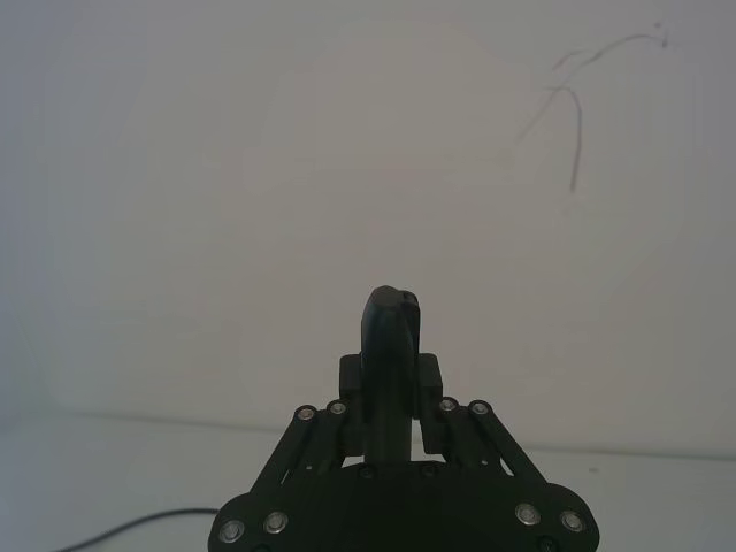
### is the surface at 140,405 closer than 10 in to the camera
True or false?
false

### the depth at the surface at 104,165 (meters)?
0.575 m

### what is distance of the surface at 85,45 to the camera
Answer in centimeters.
53.7 cm

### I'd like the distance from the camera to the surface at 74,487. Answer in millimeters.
546 mm

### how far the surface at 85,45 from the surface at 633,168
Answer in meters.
0.626 m

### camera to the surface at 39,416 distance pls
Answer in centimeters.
74.2 cm

